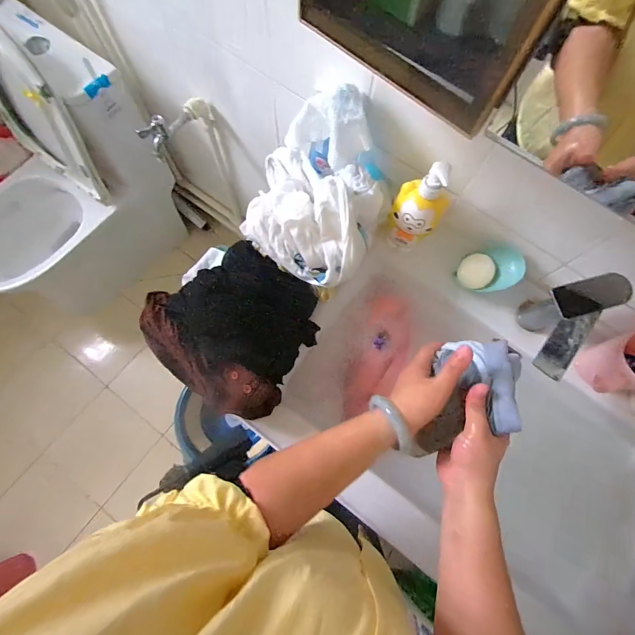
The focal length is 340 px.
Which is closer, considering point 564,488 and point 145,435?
point 564,488

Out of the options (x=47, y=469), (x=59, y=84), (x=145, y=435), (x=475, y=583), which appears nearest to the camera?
(x=475, y=583)

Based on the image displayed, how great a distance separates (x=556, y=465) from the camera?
23.00 inches

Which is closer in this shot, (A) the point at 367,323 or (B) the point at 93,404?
(A) the point at 367,323

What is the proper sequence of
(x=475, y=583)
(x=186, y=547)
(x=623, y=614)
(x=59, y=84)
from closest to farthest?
(x=186, y=547) → (x=475, y=583) → (x=623, y=614) → (x=59, y=84)

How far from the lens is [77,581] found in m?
0.195

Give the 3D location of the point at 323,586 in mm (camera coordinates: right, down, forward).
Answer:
(5, 200, 252)

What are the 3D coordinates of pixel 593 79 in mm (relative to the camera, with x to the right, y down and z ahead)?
(420, -362, 517)

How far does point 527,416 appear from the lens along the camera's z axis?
0.630 meters

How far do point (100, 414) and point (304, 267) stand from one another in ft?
4.015

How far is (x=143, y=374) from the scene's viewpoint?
1416 mm

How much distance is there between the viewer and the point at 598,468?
549 millimetres

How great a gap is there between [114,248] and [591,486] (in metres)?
1.385

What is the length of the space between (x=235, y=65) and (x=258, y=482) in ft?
2.463

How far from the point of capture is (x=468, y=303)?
64.4cm

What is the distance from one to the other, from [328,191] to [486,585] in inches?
18.74

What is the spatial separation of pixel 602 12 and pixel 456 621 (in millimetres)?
827

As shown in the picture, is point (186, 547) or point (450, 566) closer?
point (186, 547)

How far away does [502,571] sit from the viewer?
1.071 feet

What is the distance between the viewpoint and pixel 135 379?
4.573 ft

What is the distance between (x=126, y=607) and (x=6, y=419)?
4.485 feet

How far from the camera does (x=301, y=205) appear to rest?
0.494 m

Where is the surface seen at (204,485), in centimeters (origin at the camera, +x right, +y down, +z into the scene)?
(-10.5, 15.6, 31.7)
